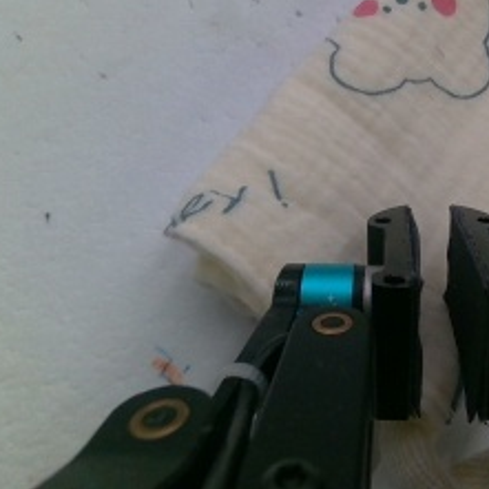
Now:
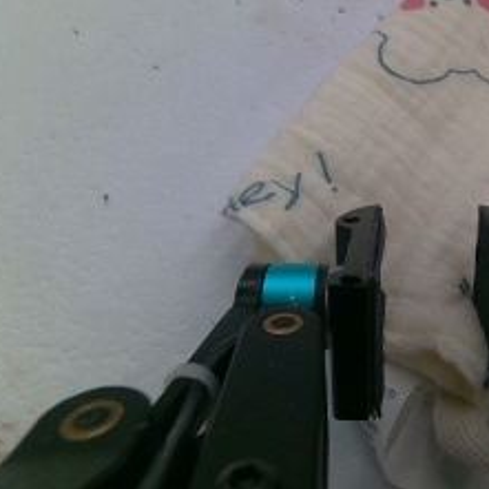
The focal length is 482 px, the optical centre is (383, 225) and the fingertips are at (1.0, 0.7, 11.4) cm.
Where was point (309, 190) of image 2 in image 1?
[260, 207]
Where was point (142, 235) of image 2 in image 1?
[85, 256]
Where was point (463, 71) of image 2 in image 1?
[419, 81]
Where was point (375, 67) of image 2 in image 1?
[326, 79]
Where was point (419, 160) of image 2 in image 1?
[377, 175]
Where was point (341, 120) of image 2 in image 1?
[294, 137]
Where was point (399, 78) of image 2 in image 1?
[352, 90]
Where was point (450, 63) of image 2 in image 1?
[405, 72]
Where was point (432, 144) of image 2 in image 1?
[389, 159]
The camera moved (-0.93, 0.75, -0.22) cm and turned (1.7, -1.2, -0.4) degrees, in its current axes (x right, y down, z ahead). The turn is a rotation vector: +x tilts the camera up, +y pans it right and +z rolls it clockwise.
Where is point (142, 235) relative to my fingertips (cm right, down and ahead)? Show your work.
Match in image 1: (85, 256)
Lens distortion: small
With the camera's turn undone = (85, 256) rotated by (-1.7, 1.2, 0.4) degrees = (98, 268)
Shift in x = 98 - 142 = -44 px
Pixels from centre = 98 - 383 = -285 px
Depth = (focal length * move right - pixels from centre * move ahead) / shift = (482 * (-0.93) - (-285) * (-0.22)) / (-44) = (-448.26 - 62.7) / (-44) = -510.96 / (-44) = 11.6 cm
Right of the camera = (x - centre x) * depth / focal length = (142 - 383) * 11.6 / 482 = -5.8 cm
Down from the camera = (y - centre y) * depth / focal length = (235 - 225) * 11.6 / 482 = 0.2 cm
From the fingertips = (right, down, depth) - fingertips = (-5.8, 0.2, 11.6) - (1.0, 0.7, 11.4) = (-6.8, -0.5, 0.2) cm
If I closed now, would that point be between the fingertips? no
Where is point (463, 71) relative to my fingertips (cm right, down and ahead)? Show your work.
Match in image 1: (419, 81)
Lens distortion: small
With the camera's turn undone = (419, 81) rotated by (-1.7, 1.2, 0.4) degrees = (430, 96)
Shift in x = 430 - 463 = -33 px
Pixels from centre = 430 - 383 = 47 px
Depth = (focal length * move right - pixels from centre * move ahead) / shift = (482 * (-0.93) - 47 * (-0.22)) / (-33) = (-448.26 - (-10.34)) / (-33) = -437.92 / (-33) = 13.3 cm
Right of the camera = (x - centre x) * depth / focal length = (463 - 383) * 13.3 / 482 = 2.2 cm
Down from the camera = (y - centre y) * depth / focal length = (71 - 225) * 13.3 / 482 = -4.2 cm
From the fingertips = (right, down, depth) - fingertips = (2.2, -4.2, 13.3) - (1.0, 0.7, 11.4) = (1.2, -4.9, 1.9) cm
If I closed now, would that point be between the fingertips? no
